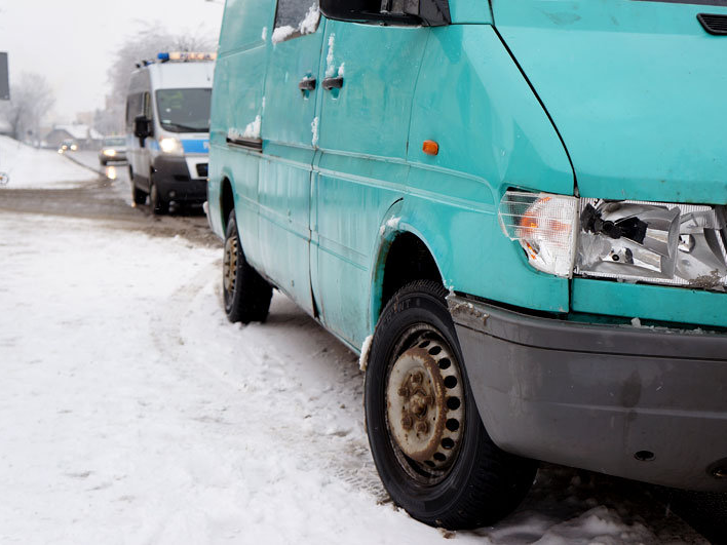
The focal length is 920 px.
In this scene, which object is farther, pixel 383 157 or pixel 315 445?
pixel 315 445

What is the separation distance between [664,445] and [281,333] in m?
4.20

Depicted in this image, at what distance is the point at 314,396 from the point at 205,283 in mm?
3759

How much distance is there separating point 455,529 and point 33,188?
20568mm

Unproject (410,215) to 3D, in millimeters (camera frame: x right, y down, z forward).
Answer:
(163, -200, 3191)

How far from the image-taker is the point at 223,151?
6.68 metres

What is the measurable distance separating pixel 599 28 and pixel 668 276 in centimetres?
90

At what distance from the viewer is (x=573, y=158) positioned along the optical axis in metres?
2.48

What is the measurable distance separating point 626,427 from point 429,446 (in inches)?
32.6

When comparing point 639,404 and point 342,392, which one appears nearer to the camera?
point 639,404

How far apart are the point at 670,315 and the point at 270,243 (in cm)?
310

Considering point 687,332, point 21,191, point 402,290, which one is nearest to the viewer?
point 687,332

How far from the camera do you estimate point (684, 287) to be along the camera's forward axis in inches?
96.3

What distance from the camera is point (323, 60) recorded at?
4.16m

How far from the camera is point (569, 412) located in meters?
2.51

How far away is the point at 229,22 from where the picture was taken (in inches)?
265

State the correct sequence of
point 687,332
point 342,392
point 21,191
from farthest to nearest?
1. point 21,191
2. point 342,392
3. point 687,332

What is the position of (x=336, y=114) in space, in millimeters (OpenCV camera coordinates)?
(-118, -684, 3973)

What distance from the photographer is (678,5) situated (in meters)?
2.95

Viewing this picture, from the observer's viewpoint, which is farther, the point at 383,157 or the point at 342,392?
the point at 342,392

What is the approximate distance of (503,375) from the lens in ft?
8.56

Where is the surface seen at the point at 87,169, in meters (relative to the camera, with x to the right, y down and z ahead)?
(-11.47, -4.27, 38.36)

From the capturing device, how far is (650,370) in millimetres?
2411
